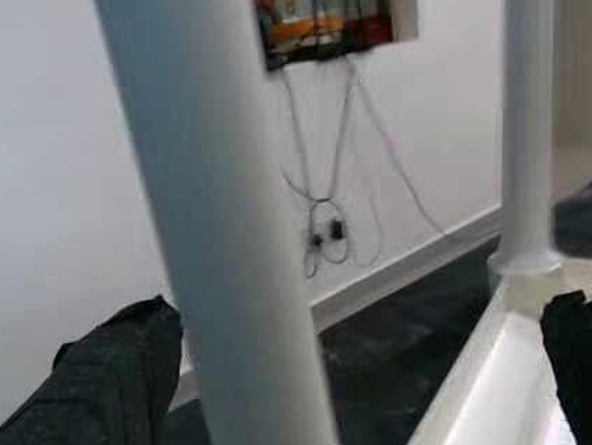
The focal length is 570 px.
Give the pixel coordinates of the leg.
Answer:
(216, 265)

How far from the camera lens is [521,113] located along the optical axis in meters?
0.40

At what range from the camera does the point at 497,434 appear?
0.978 feet

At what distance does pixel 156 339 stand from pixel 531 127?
1.215 feet

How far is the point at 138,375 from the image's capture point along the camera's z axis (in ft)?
0.27

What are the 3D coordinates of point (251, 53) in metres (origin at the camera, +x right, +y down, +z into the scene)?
(-0.009, -0.035, 0.121)

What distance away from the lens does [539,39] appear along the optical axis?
1.229ft

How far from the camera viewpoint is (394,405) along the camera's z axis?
13.30 inches

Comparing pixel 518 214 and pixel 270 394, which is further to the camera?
pixel 518 214

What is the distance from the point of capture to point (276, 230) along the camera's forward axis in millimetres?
129

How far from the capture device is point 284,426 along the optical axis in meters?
0.14

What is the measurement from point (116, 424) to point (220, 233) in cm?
5.5

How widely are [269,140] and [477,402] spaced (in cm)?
26.1

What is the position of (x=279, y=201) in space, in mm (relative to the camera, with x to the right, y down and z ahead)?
(-4, -5, 130)

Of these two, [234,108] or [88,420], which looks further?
[234,108]

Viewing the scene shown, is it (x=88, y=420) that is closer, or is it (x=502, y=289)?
(x=88, y=420)

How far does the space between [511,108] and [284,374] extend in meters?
0.33

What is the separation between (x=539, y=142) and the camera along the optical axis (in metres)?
0.40
